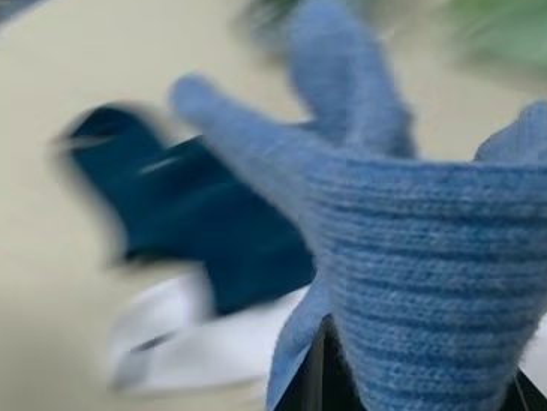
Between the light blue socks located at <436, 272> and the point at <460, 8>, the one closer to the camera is the light blue socks located at <436, 272>.
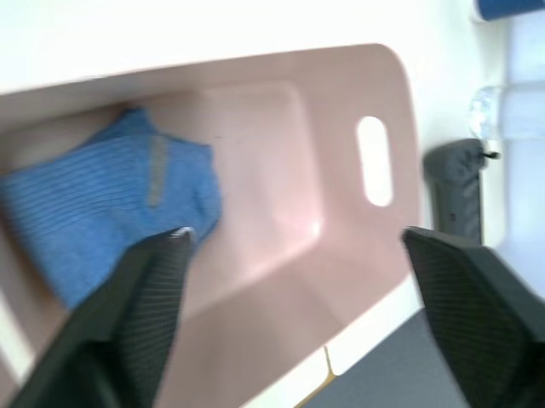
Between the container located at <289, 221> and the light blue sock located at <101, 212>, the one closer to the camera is the light blue sock.
